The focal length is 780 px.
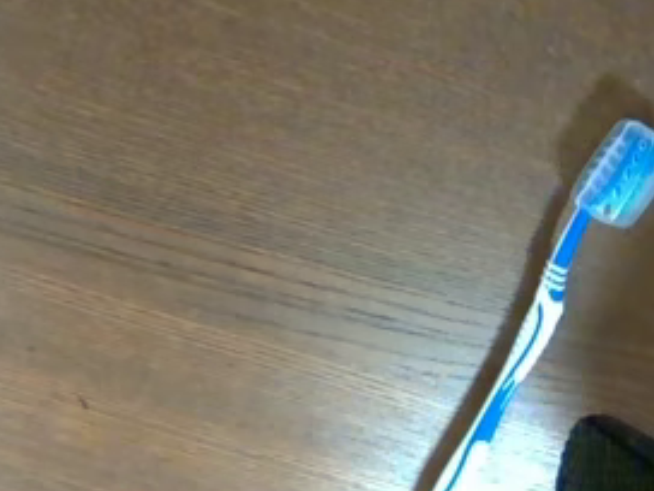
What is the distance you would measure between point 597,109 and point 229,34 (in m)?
0.14

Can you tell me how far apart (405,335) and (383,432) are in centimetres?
4.6

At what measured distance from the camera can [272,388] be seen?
33.0 cm

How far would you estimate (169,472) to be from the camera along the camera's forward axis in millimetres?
340

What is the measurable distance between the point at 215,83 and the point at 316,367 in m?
0.12

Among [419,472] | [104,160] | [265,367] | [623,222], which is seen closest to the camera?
[104,160]

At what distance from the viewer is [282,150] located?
29.1 centimetres

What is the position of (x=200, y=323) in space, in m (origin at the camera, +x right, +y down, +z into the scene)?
(-0.052, 0.031, 0.314)

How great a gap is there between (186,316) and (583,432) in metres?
0.23

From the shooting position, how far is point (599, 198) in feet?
0.99

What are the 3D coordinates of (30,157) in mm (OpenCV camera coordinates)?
(-111, -33, 279)

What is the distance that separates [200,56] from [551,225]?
0.488 feet

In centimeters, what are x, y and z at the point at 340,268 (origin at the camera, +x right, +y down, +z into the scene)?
(0.4, 0.9, 31.3)

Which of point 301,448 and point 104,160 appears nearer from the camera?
point 104,160

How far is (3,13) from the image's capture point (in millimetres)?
257

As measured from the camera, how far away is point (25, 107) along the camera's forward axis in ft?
0.89

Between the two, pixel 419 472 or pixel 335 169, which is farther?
pixel 419 472

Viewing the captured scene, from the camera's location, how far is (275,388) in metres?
0.33

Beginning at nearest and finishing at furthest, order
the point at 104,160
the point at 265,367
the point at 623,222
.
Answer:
the point at 104,160 < the point at 623,222 < the point at 265,367

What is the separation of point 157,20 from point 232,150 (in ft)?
0.18

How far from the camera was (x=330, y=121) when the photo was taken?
11.37 inches

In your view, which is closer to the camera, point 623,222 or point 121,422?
point 623,222

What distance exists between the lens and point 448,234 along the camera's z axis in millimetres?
313
